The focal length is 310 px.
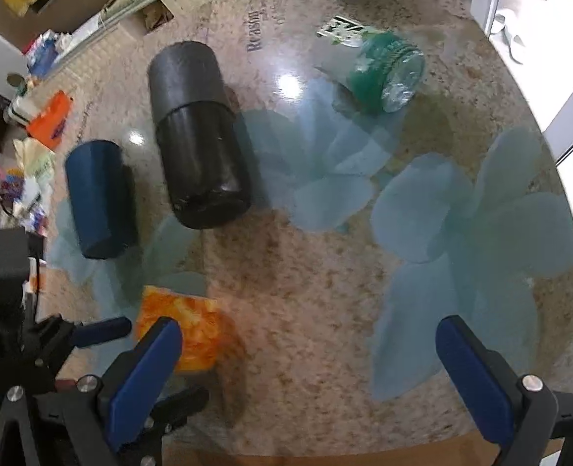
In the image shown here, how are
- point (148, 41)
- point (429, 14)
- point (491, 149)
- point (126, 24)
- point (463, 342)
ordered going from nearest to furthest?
1. point (463, 342)
2. point (491, 149)
3. point (429, 14)
4. point (148, 41)
5. point (126, 24)

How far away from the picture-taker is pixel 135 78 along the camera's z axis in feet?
1.244

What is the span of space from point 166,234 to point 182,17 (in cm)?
37.0

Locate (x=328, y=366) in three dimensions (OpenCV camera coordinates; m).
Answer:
(0.031, 0.102, 0.214)

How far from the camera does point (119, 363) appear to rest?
79 mm

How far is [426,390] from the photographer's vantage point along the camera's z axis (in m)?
0.187

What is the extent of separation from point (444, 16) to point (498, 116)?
14.7 centimetres

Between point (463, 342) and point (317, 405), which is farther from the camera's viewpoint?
point (317, 405)

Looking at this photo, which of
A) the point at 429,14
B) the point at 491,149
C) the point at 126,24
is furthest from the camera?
the point at 126,24

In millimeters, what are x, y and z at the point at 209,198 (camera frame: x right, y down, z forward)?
(-55, -25, 211)

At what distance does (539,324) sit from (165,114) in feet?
1.129

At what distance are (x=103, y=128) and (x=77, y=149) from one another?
0.137m

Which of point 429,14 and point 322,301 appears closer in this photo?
point 322,301

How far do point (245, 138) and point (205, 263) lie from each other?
12.4cm

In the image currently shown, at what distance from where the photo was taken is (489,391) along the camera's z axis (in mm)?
64

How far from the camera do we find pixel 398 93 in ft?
0.696

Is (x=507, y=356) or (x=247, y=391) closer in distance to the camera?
(x=507, y=356)

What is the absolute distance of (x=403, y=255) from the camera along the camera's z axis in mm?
214

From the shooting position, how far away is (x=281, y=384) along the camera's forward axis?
22.2cm

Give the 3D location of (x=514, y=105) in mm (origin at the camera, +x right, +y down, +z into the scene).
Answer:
(208, -119, 204)

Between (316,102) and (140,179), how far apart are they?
0.694ft

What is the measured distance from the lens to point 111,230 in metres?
0.261

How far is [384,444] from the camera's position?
0.609 ft
